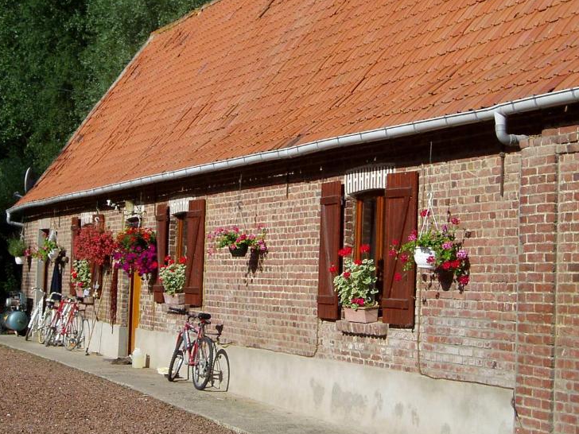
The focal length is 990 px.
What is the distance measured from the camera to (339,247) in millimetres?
11093

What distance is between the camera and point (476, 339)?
901cm

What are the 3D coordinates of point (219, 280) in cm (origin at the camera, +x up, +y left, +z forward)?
(-92, 101, 1424)

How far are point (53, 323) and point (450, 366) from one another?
1363 cm

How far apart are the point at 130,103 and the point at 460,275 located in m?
13.1

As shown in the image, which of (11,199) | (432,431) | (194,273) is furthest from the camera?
(11,199)

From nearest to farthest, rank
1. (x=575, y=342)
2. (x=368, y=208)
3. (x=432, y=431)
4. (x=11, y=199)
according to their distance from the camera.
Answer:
1. (x=575, y=342)
2. (x=432, y=431)
3. (x=368, y=208)
4. (x=11, y=199)

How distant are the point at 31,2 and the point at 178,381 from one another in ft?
69.9

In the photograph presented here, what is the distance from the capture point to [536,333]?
7.99 metres

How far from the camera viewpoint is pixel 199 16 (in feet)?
68.1

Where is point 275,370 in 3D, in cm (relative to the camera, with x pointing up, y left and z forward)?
(-193, 18, 1248)

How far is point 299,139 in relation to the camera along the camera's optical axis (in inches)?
452

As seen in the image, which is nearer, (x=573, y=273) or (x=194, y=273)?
(x=573, y=273)

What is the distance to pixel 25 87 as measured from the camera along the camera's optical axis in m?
32.2

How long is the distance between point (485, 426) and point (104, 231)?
444 inches

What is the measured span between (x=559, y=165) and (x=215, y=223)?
7.20m

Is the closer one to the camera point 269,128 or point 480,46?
point 480,46

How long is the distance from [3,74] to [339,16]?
21.9 meters

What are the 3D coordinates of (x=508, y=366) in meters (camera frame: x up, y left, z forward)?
(-1.29, -1.89, 8.61)

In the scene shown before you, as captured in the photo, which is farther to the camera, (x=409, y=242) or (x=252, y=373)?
(x=252, y=373)

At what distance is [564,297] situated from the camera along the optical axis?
7847 mm

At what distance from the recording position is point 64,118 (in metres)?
31.8

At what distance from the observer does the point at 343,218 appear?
439 inches
